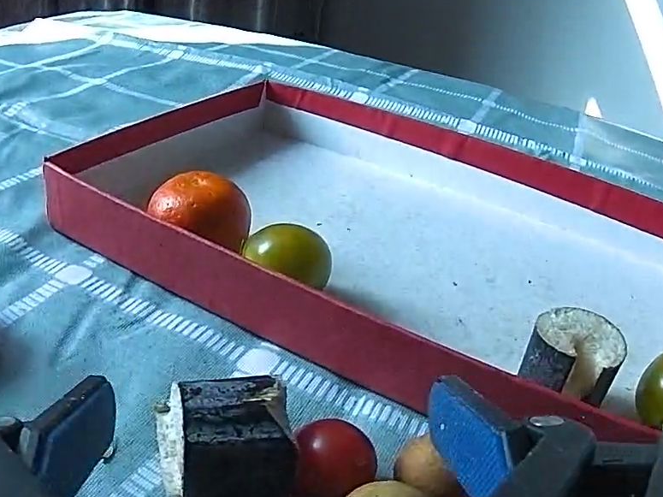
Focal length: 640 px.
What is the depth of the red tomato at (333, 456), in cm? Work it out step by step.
Real size ≈ 2.5 cm
Endpoints: (293, 490), (363, 432)
Size in the image = √((363 − 293)² + (490 − 432)²) = 91 px
Distance from the camera = focal length × real size ÷ size in the image = 640 × 2.5 ÷ 91 = 17.6 cm
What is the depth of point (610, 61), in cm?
98.1
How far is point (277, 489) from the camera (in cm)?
16.3
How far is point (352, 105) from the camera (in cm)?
38.8
